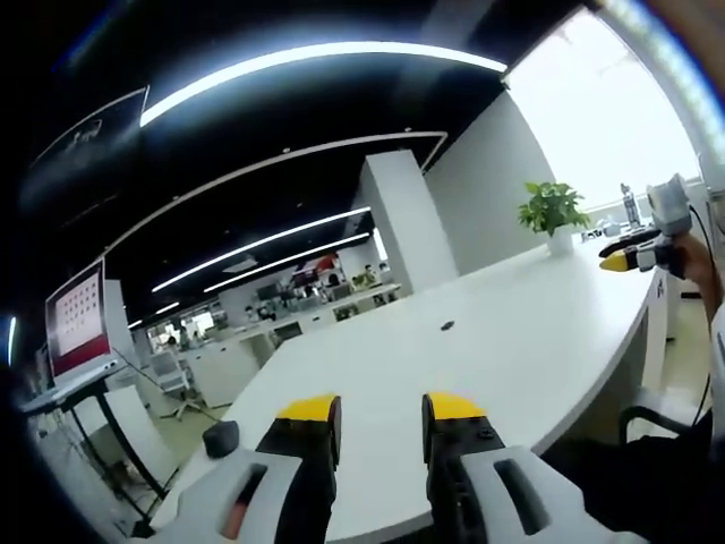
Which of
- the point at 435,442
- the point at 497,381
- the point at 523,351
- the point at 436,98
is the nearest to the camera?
the point at 435,442

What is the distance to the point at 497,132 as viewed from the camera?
88.09 inches

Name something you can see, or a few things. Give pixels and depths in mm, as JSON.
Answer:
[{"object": "white desk", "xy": [532, 351], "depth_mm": 275}]

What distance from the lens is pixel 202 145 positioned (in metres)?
1.872

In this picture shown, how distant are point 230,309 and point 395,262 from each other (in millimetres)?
3740

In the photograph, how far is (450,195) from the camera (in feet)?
11.860

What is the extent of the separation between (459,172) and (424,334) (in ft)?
11.261

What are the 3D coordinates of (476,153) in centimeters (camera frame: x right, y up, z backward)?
(143.3, 181.8, -273.7)

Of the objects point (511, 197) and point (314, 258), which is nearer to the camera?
point (511, 197)

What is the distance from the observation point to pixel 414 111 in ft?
7.936

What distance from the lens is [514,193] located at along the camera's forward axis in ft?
7.887

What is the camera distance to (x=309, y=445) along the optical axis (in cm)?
6.7

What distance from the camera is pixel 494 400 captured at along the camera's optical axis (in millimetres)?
216

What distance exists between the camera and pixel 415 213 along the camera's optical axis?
10.679 feet

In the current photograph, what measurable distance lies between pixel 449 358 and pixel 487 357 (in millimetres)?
73

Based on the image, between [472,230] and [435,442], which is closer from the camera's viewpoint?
[435,442]

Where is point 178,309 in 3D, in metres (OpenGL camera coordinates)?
(-4.577, -0.580, -4.280)

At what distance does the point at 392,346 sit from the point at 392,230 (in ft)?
9.230
